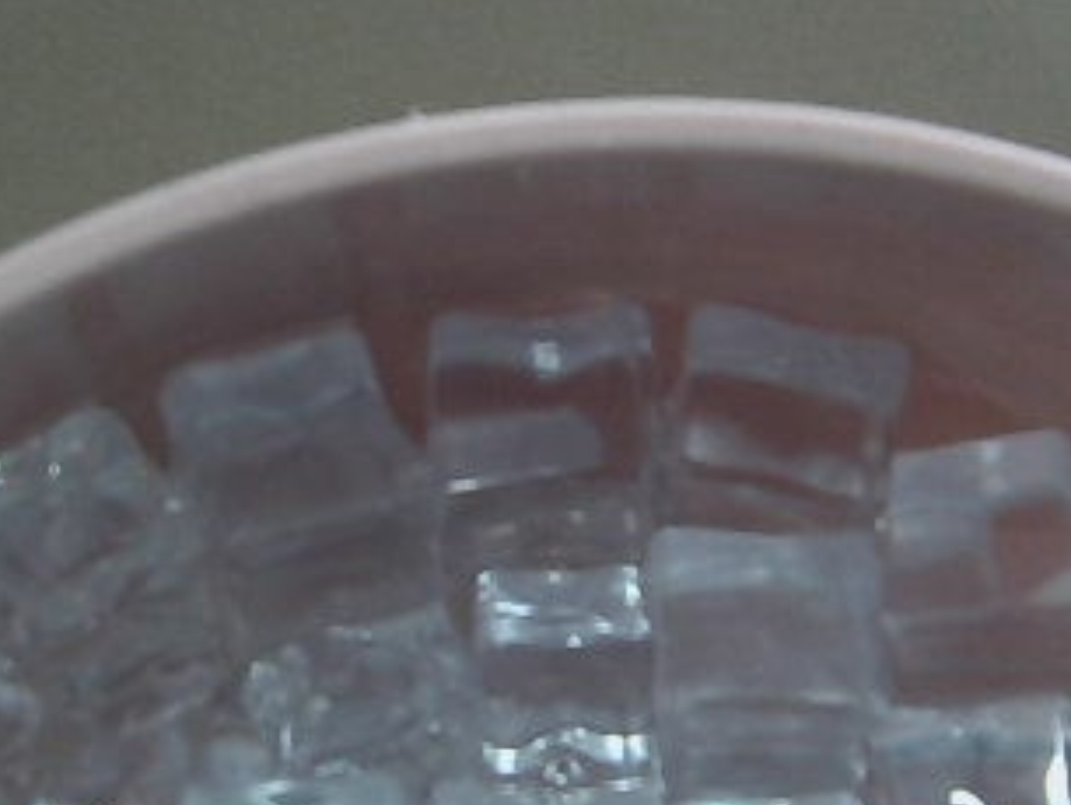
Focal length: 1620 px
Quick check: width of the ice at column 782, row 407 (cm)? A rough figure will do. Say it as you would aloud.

two centimetres

